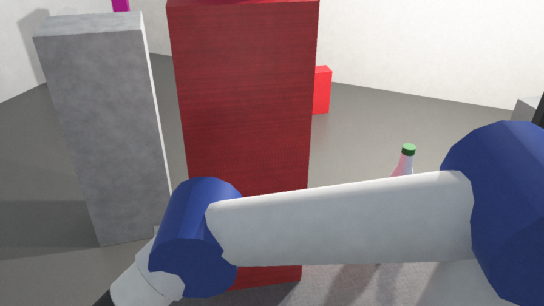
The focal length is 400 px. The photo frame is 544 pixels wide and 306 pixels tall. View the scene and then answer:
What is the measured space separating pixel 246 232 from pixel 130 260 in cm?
187.1

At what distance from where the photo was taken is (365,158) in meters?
2.87

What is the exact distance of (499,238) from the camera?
0.27 metres

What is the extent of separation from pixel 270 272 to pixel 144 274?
45.4 cm

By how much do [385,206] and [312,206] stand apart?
6.9 centimetres

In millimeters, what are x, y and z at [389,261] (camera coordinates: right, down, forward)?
(105, 97, 360)

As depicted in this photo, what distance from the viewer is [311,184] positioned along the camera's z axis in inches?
103.10

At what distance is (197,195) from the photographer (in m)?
0.48

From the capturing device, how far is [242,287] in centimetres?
87.7

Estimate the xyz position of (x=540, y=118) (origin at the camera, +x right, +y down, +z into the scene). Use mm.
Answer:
(1571, -201, 2359)

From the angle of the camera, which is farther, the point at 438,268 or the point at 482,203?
the point at 438,268

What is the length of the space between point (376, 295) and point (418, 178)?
60.4cm

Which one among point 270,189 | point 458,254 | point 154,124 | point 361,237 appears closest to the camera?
point 458,254

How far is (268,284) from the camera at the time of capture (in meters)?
0.89

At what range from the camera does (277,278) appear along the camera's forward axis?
2.890 feet

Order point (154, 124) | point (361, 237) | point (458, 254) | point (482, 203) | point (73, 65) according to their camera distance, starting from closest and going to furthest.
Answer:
1. point (482, 203)
2. point (458, 254)
3. point (361, 237)
4. point (73, 65)
5. point (154, 124)

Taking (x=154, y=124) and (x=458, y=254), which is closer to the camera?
(x=458, y=254)

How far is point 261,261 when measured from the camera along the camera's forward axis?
41.8 cm

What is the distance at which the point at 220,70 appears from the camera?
600 mm

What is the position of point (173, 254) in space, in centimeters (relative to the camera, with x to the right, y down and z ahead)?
(-10.6, 10.9, 43.5)

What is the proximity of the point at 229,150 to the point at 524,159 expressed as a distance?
46.5 centimetres

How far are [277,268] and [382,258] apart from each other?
0.54 meters
